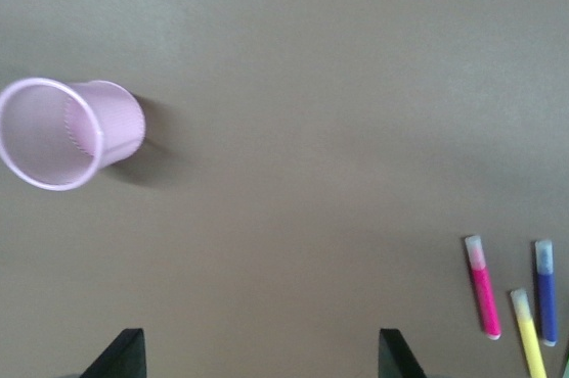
If the camera panned left, would the light pink cup's distance from the centre of the view grow?
A: no B: yes

A

Which direction of camera yaw, right or left, would take the light pink cup farther from the middle of the image?
A: right B: left

A

